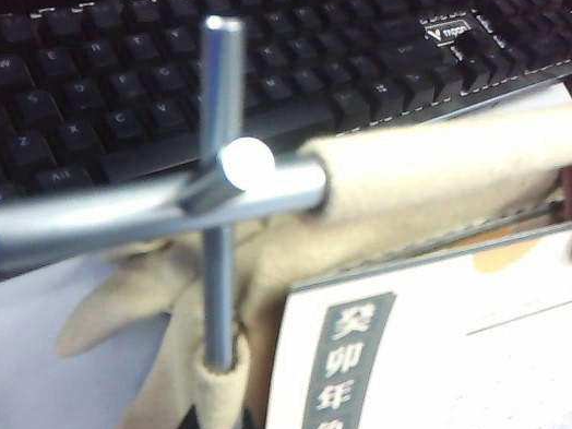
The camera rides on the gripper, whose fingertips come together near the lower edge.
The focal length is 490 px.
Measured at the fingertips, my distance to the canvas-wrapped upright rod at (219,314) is 2.9 cm.
